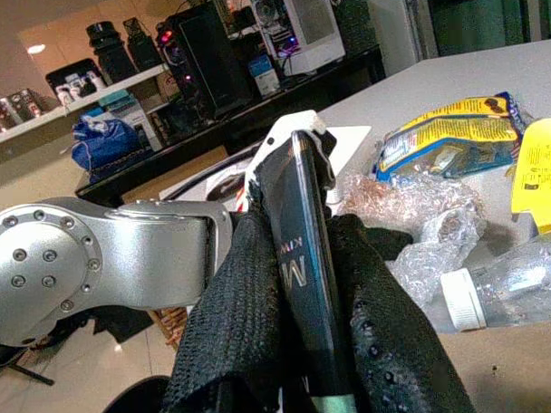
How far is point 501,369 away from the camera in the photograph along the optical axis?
0.594 ft

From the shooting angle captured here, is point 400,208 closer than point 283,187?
No

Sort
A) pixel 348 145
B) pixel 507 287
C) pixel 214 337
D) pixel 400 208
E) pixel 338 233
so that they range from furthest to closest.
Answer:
pixel 348 145, pixel 400 208, pixel 507 287, pixel 338 233, pixel 214 337

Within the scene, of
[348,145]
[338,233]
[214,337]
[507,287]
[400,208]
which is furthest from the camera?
[348,145]

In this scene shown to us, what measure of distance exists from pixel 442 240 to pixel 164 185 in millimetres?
1095

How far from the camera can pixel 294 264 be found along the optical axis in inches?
2.61

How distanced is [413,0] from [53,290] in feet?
4.904

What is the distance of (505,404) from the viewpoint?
169 millimetres

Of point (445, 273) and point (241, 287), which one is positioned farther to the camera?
point (445, 273)

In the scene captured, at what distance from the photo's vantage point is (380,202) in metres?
0.287

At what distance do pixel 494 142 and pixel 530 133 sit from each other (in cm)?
4.5

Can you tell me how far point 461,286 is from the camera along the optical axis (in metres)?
0.189

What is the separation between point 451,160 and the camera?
13.49 inches

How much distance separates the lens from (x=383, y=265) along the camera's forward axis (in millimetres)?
72

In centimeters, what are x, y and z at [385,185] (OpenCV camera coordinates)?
(9.0, -1.8, 30.0)

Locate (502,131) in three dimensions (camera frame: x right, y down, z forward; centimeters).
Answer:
(20.4, -6.7, 32.8)

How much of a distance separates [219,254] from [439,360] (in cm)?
15.1

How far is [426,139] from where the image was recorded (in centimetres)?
35.4

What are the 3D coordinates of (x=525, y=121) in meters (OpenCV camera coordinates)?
(0.233, -0.079, 0.341)

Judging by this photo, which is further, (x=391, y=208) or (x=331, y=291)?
(x=391, y=208)

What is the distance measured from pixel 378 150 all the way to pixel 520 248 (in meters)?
0.249

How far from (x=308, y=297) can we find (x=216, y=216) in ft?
0.464

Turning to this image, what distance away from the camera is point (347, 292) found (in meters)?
0.065
